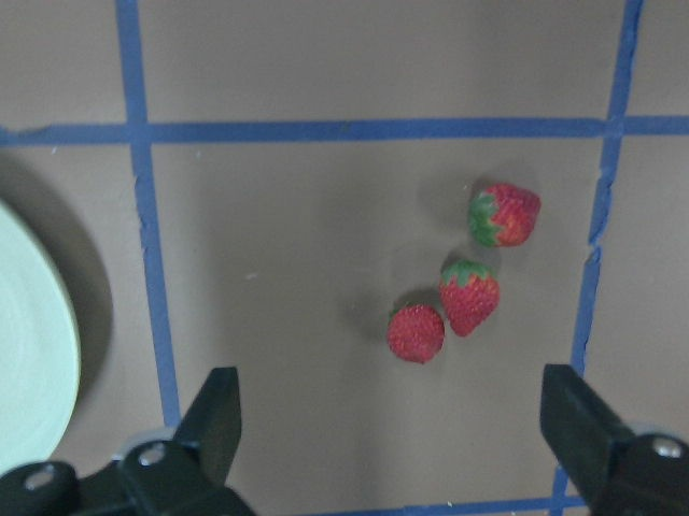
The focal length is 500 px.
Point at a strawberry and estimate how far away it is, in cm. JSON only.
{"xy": [503, 212], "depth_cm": 23.9}
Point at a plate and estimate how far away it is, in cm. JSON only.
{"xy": [39, 335], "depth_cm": 25.5}
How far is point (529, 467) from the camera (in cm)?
31.9
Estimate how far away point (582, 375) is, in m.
0.30
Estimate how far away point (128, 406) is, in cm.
28.5
